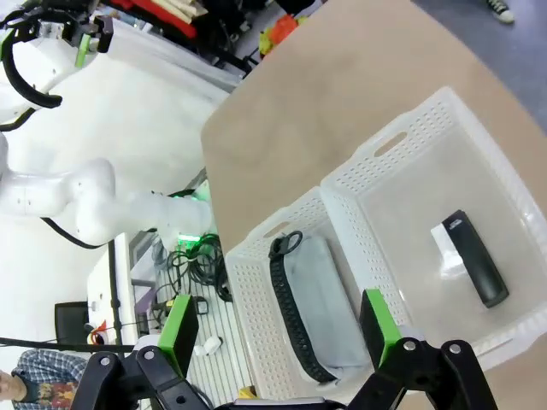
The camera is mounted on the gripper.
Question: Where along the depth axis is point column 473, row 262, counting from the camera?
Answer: 11.0 in

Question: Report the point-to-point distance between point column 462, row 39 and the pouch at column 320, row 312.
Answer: 57.3 in

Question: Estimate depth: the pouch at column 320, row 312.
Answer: 16.5 in

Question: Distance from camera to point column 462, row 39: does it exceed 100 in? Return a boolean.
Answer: false

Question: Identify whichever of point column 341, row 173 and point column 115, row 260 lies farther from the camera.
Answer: point column 115, row 260

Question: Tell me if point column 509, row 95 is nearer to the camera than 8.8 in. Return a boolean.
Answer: false

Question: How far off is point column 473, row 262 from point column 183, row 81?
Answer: 70.7 in

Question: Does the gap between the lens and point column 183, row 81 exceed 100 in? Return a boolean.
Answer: false

